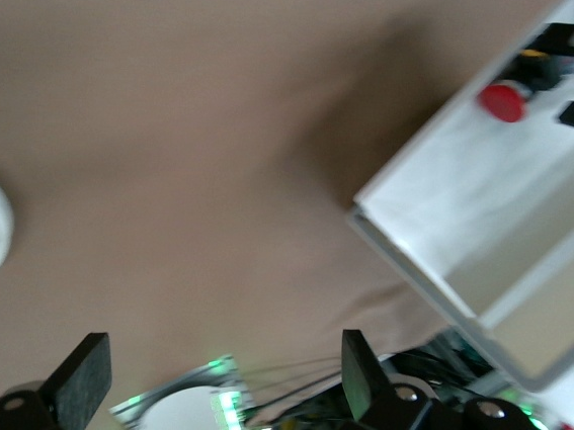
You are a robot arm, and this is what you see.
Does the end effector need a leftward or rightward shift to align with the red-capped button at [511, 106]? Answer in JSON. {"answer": "right"}
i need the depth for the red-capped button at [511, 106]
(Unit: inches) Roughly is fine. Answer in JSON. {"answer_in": 16}
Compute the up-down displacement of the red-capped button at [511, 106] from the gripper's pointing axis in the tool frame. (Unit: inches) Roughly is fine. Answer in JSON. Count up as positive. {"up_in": 5}
